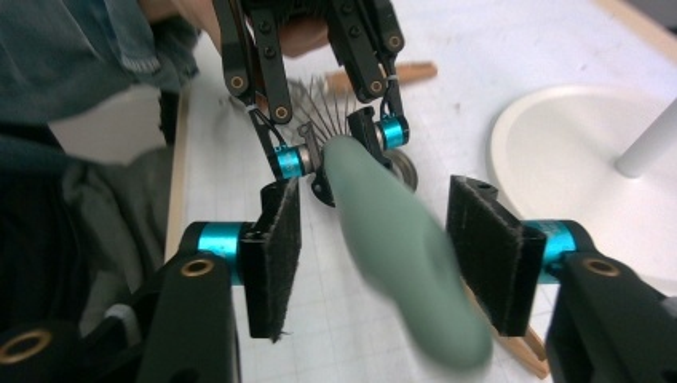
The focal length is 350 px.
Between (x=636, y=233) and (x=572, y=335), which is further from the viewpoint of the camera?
(x=636, y=233)

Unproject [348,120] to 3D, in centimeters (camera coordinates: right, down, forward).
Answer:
(0.5, -3.4, 17.0)

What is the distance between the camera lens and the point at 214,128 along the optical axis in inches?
12.93

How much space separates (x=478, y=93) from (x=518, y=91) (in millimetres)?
40

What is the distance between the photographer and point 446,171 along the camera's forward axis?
28.8 centimetres

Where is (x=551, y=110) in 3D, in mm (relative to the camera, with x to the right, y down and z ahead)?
(192, -72, 311)

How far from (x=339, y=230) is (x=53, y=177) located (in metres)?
0.33

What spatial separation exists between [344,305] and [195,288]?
177 mm

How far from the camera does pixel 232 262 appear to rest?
0.08m

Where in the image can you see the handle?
(407, 262)

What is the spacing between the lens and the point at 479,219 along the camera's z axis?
84 mm

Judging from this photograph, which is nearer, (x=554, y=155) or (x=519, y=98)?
(x=554, y=155)

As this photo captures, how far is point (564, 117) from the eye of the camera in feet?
1.00

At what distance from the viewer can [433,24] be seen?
1.388 ft

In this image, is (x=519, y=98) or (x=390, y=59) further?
(x=519, y=98)

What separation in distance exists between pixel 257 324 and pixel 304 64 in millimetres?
350

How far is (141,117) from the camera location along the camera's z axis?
1311mm

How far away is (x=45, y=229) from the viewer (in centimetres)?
31.5
